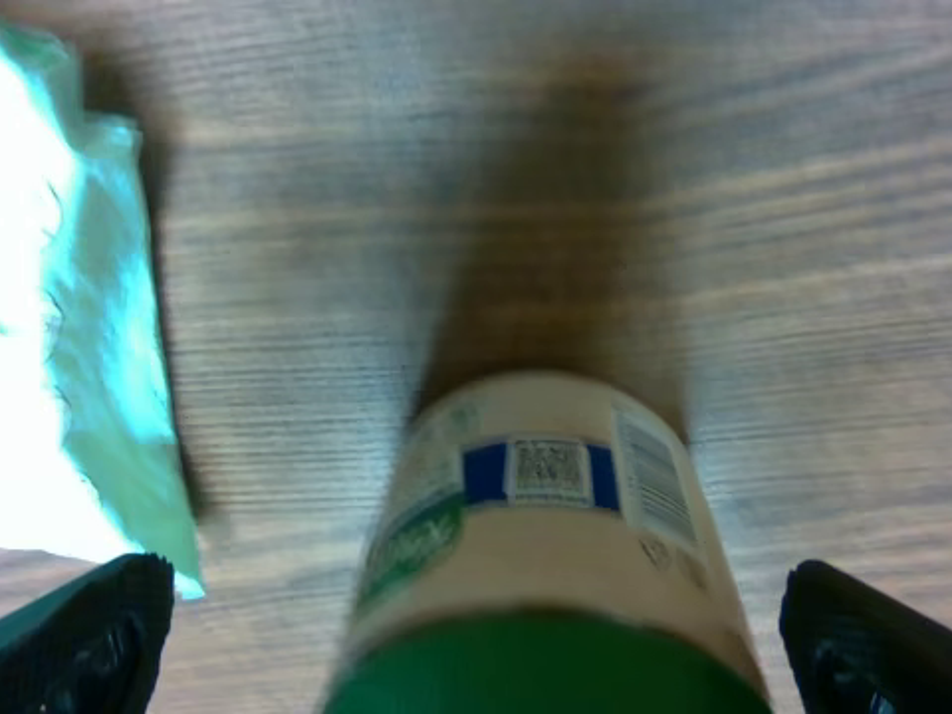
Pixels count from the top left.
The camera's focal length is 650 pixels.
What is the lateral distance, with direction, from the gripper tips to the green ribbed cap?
0.6 cm to the right.
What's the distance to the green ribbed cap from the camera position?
7.3 cm.
